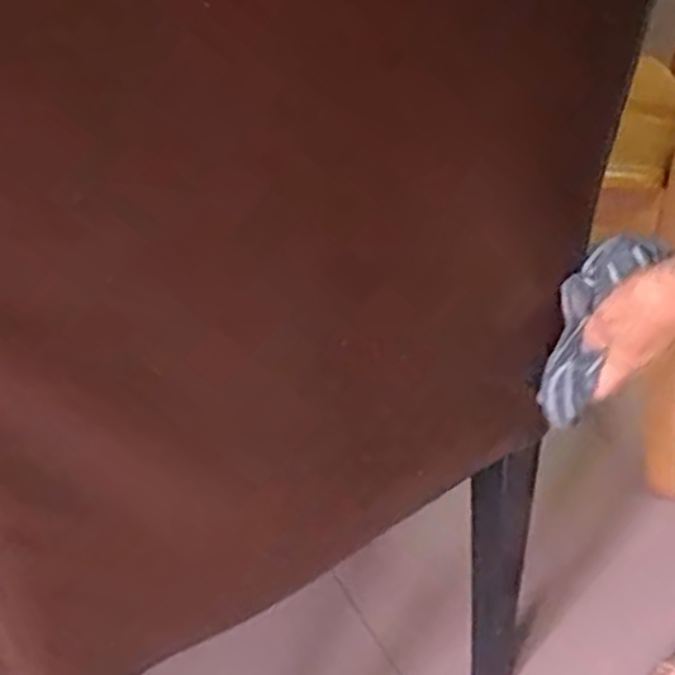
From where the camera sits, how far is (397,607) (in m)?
0.897

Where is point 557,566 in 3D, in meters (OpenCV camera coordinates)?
(0.235, 0.242, 0.925)

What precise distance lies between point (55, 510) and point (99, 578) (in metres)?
0.050

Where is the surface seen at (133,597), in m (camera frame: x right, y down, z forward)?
(-0.092, 0.121, 0.436)

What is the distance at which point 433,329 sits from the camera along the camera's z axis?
0.502 m

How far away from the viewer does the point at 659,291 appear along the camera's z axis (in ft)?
1.556

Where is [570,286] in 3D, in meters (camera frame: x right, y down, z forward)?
(0.148, -0.032, 0.549)

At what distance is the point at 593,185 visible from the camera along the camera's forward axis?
0.513 metres

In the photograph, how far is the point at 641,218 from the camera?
85.8 cm

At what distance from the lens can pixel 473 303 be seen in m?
0.511

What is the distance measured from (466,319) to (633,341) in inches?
3.99

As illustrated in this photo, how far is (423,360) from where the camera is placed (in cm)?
51.0

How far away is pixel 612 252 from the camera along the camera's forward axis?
54.4cm

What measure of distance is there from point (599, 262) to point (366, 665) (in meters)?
0.494

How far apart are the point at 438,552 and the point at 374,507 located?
412mm

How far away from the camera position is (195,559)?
457 mm

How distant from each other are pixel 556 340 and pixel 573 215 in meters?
0.091
